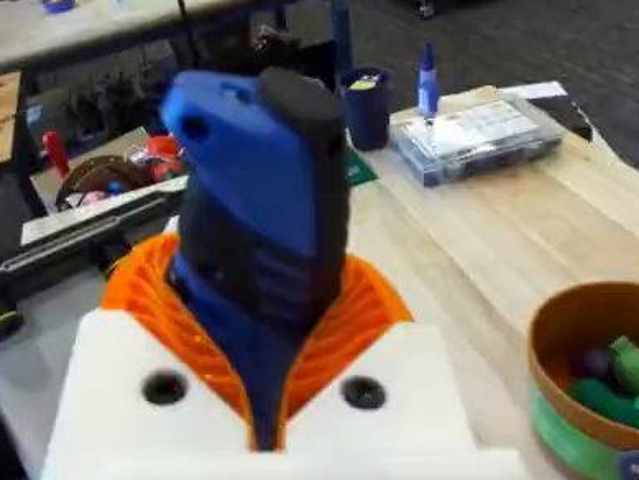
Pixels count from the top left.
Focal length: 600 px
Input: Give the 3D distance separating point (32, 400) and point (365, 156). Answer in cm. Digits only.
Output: 66.7
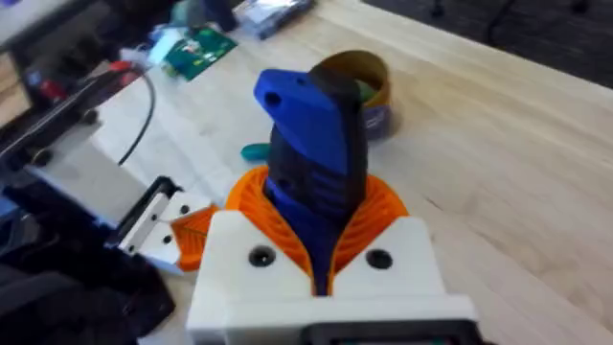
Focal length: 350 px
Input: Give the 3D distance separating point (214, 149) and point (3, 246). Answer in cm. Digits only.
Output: 37.3
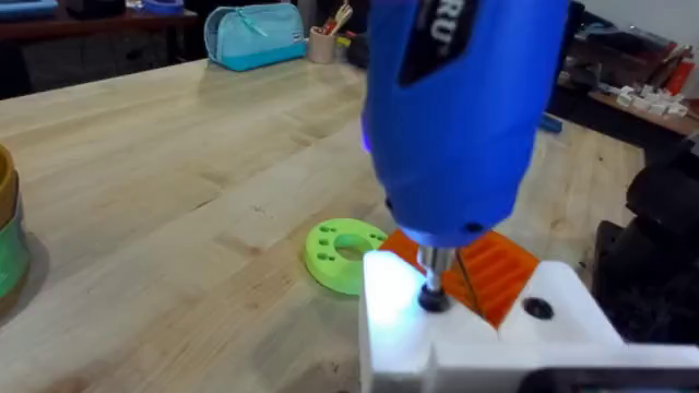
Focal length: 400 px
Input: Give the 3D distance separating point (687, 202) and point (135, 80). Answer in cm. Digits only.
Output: 73.2
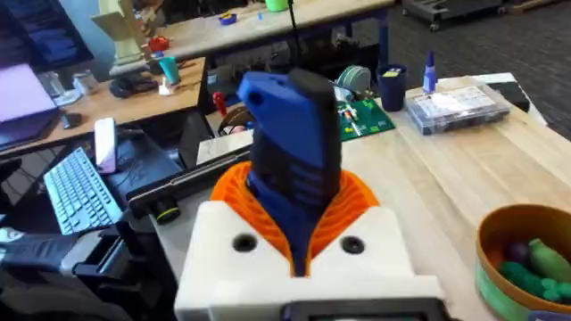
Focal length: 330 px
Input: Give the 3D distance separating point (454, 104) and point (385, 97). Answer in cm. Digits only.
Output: 15.5
